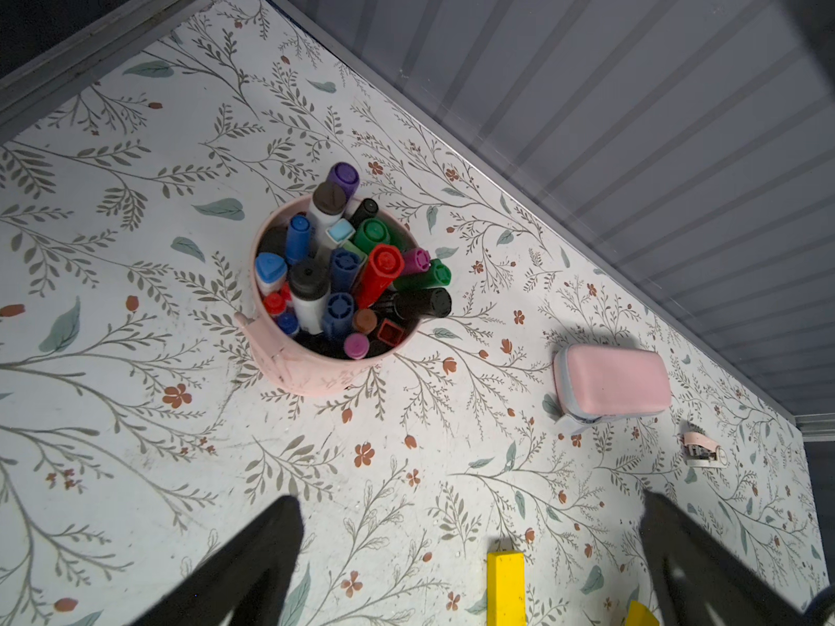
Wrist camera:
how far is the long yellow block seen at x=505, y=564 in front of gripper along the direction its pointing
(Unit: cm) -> 10.6 centimeters.
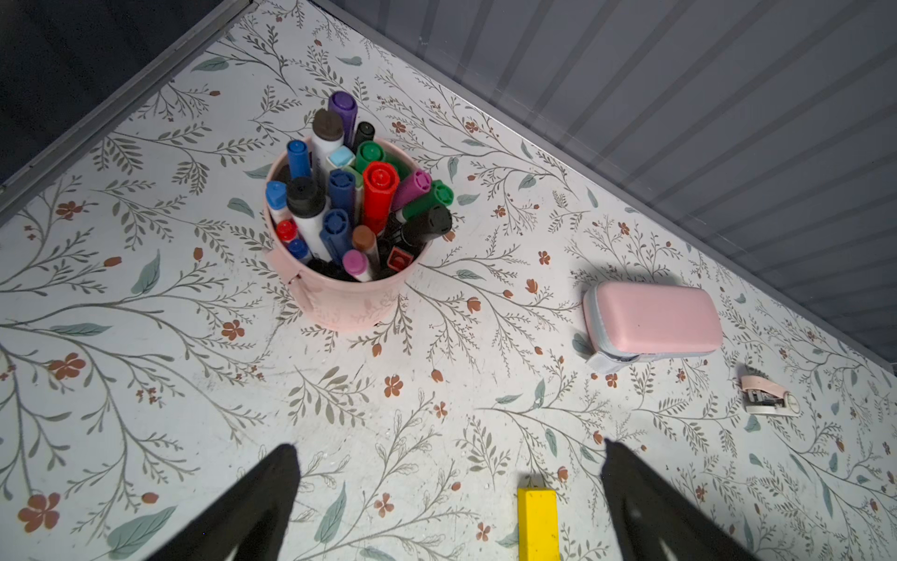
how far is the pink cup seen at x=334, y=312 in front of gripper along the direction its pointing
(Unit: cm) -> 11.6 centimeters.
